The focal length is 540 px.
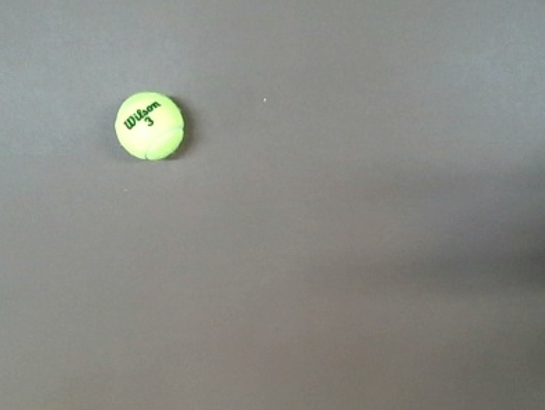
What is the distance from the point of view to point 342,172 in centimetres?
60.1

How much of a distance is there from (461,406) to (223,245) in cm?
35.2

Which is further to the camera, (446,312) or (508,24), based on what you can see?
(446,312)

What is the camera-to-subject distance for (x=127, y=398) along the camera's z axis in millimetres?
633

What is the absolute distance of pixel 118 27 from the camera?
1.890 ft

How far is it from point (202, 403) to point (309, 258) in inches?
8.78

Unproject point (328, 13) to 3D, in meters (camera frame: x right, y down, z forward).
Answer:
(0.058, -0.198, 0.578)

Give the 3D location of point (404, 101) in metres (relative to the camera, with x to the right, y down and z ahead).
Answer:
(0.142, -0.110, 0.592)

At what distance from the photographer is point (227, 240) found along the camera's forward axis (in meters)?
0.609

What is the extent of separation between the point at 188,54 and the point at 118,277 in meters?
0.260

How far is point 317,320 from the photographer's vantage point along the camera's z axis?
2.046 feet

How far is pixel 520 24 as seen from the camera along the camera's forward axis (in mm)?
584

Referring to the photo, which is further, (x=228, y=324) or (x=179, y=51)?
(x=228, y=324)

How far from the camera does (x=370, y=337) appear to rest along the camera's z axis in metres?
0.627

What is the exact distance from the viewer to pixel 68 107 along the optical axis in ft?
1.923

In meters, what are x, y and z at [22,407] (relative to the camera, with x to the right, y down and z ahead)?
(-0.309, 0.250, 0.633)

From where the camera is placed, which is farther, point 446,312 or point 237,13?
point 446,312

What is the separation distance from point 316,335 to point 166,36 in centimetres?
37.2

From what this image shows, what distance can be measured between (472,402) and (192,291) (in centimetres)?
36.7

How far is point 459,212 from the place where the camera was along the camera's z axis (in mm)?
610

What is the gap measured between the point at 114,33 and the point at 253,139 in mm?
183
